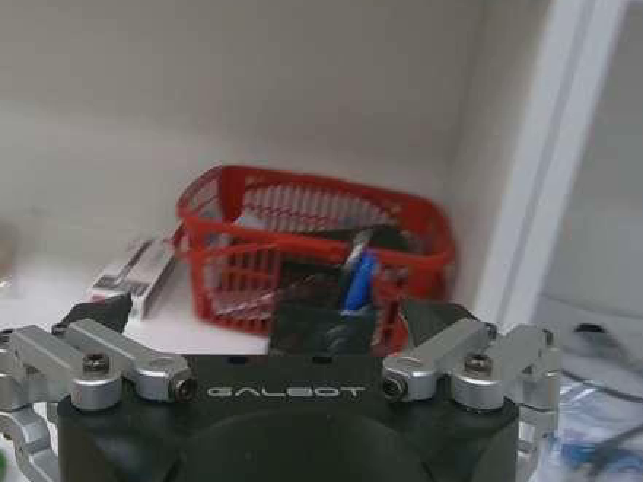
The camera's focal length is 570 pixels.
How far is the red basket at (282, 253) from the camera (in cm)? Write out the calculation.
Real size ≈ 23.5 cm
Endpoints: (188, 241), (446, 275)
Apparent size = √((446 - 188)² + (275 - 241)²) = 260 px
Distance = focal length · real size / apparent size = 570 · 23.5 / 260 = 51.5 cm
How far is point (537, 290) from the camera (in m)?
0.390
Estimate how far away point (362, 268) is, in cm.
43.7
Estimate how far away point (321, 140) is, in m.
0.639
